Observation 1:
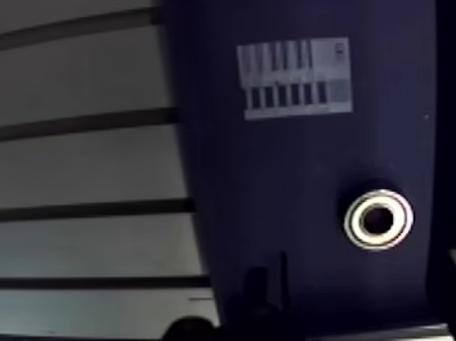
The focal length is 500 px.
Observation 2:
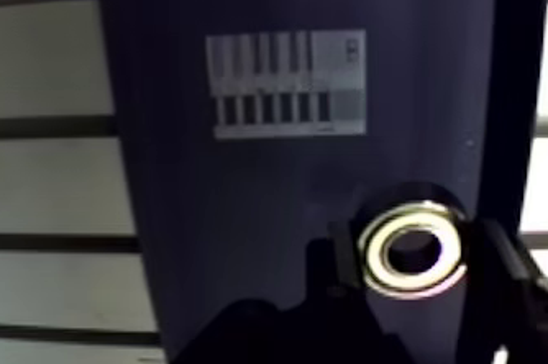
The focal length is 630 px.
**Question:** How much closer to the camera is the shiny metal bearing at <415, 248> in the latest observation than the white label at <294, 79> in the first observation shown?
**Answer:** 37 millimetres.

